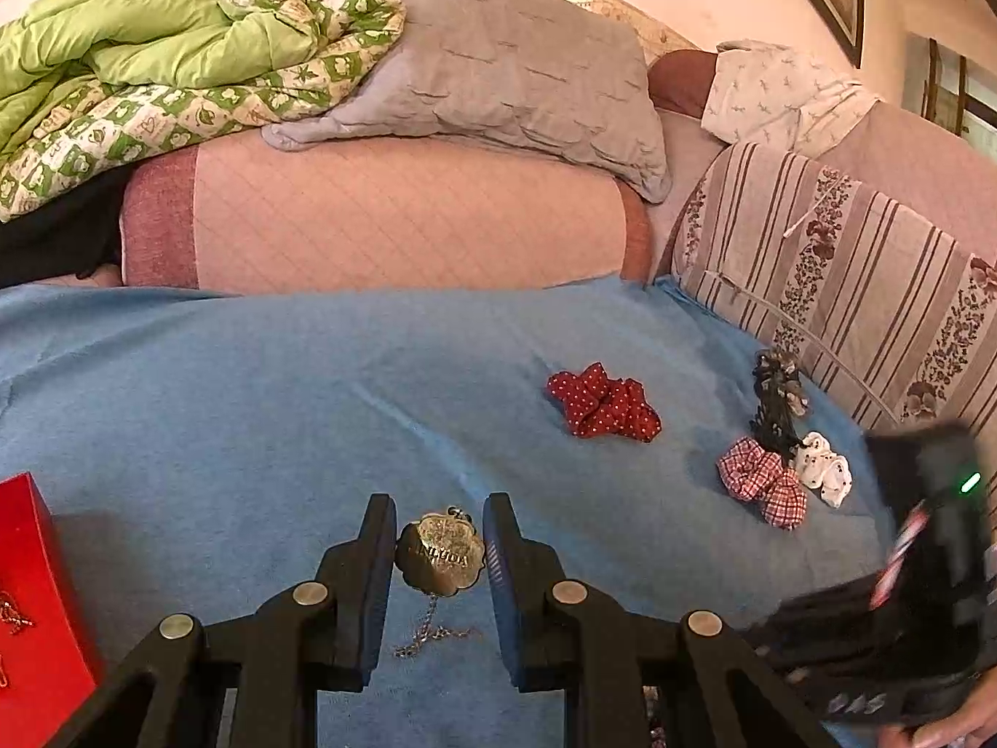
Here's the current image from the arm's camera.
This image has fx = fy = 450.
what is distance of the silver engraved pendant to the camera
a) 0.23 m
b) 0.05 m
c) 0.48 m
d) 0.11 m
d) 0.11 m

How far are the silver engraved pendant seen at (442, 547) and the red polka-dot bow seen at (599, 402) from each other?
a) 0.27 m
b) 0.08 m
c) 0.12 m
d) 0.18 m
a) 0.27 m

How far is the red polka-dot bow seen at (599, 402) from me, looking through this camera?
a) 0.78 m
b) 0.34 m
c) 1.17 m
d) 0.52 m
b) 0.34 m

